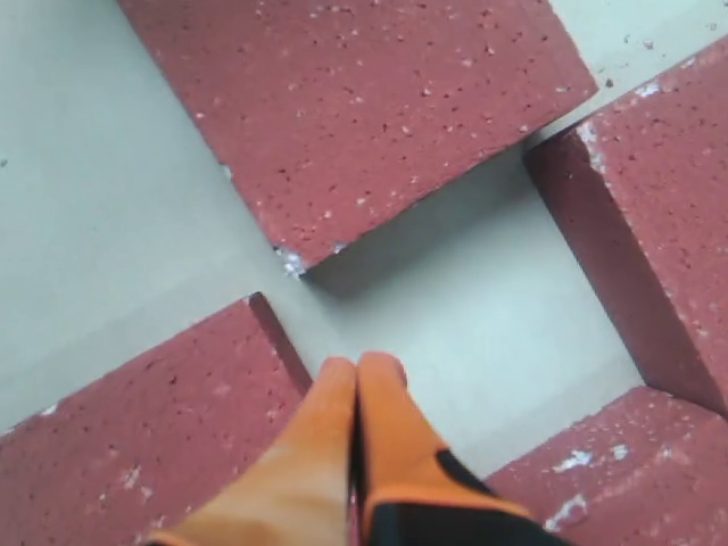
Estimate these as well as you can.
Along the camera's optical axis, how much farther is the point at column 198, row 306 than the point at column 428, row 123? No need to be exact. Say it as you would aloud.

Four centimetres

Along the camera's optical axis, how much farther is the point at column 576, row 403 than the point at column 181, row 374? No need to be exact. Say it as you would aloud.

Six centimetres

Along the camera's optical axis, how much farther is the point at column 435, row 273 than the point at column 139, row 435? No need to be exact. Say it as you would aloud.

Six centimetres

Along the viewing direction, how far away is the point at column 57, row 72? No need to be exact. Say it as you would aloud.

Twenty-one centimetres

